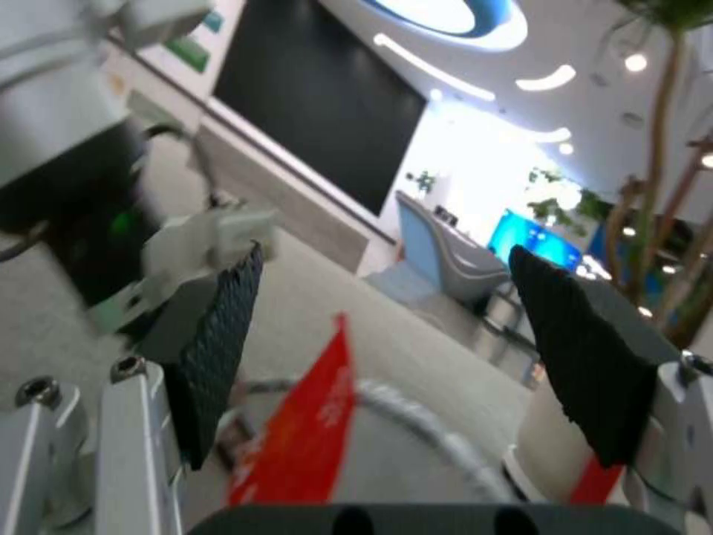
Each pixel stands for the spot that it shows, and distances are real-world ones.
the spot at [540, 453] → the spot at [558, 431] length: 0.1 metres.
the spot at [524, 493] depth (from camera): 1.4 metres.
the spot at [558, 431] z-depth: 1.4 metres.
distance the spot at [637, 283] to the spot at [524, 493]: 0.7 metres.
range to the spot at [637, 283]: 1.4 metres.
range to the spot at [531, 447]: 1.5 metres.
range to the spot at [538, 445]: 1.4 metres.
